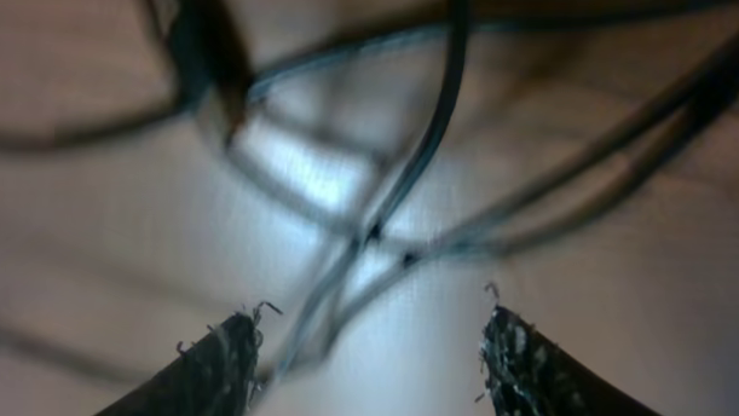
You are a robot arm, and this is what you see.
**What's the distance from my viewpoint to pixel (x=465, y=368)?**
181 mm

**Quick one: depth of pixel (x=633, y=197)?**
126 mm

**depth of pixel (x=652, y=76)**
105 mm

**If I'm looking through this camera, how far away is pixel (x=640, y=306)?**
152 mm

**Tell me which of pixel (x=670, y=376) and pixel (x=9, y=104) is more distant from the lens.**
pixel (x=670, y=376)

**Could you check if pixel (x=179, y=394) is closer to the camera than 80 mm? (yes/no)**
yes

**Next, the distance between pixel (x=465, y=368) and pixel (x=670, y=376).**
89 mm

